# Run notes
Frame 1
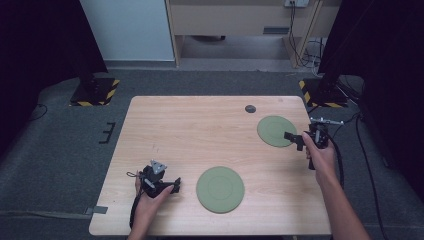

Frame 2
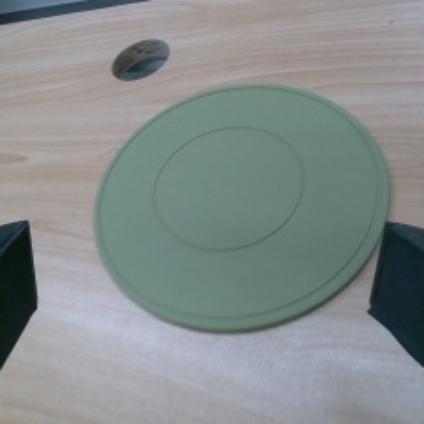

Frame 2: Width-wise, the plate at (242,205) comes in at 16 cm.
